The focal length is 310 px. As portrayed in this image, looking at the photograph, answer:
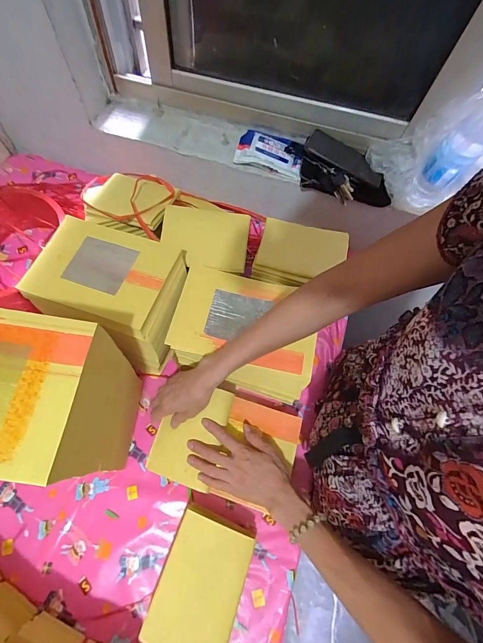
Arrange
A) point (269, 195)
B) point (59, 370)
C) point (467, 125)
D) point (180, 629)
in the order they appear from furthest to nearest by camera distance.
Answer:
1. point (269, 195)
2. point (467, 125)
3. point (180, 629)
4. point (59, 370)

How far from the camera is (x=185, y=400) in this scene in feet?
1.571

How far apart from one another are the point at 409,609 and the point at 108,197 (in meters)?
0.725

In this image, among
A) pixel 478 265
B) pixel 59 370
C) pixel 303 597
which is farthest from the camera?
pixel 303 597

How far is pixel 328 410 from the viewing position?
0.491 meters

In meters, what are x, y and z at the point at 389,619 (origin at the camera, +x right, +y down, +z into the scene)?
(0.141, 0.289, 0.332)

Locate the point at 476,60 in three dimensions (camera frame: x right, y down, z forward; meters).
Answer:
(0.342, -0.386, 0.479)

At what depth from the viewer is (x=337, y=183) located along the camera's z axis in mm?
633

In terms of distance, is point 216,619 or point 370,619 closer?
point 370,619

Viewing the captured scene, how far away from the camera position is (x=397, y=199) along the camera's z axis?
64.8 centimetres

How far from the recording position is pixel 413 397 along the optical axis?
29.5 centimetres

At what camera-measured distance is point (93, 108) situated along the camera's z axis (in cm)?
71.5

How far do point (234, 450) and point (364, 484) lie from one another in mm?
191

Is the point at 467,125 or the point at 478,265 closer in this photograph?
the point at 478,265

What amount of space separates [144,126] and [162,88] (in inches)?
3.57

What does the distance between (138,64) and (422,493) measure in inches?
45.81

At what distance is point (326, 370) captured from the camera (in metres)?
0.651

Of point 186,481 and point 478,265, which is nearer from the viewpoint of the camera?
point 478,265

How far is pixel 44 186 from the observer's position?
30.48 inches

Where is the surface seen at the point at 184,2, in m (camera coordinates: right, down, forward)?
(-0.144, -0.786, 0.728)

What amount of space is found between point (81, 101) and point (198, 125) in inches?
10.87

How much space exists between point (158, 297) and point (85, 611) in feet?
1.644

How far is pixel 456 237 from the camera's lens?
276 mm
